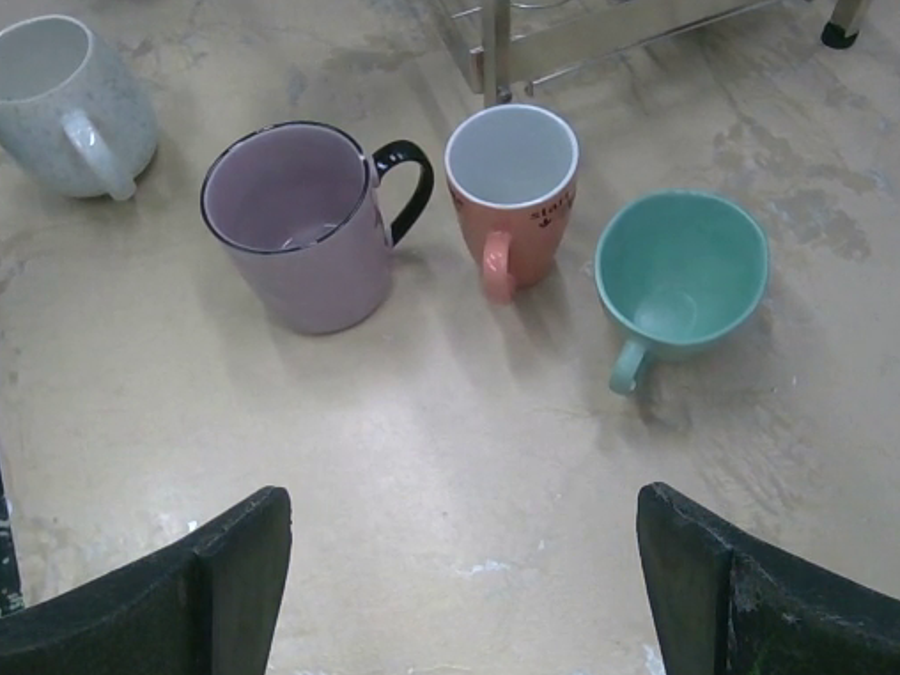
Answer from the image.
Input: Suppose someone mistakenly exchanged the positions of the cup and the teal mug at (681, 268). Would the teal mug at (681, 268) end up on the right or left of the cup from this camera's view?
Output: left
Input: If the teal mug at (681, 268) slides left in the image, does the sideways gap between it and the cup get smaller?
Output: yes
